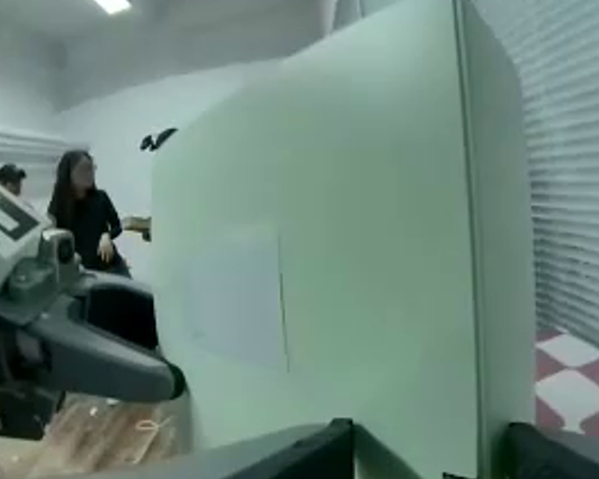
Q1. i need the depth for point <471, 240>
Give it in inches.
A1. Around 3.4 inches.

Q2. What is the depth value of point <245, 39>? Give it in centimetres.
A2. Around 362.9 centimetres.

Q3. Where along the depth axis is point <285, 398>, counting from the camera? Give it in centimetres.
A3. Around 13.6 centimetres.

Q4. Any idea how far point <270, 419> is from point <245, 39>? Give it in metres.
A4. Around 4.190 metres.

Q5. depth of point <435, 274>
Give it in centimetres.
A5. Around 9.2 centimetres.

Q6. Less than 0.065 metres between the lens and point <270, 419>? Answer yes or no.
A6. No.

